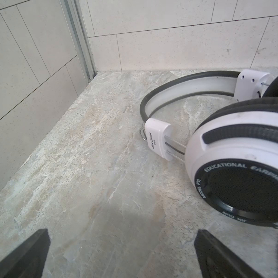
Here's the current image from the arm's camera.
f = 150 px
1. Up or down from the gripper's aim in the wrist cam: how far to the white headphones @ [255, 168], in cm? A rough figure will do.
3 up
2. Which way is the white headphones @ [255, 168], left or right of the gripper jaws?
right
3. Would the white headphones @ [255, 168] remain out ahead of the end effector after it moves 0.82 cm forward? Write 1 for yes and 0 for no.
1
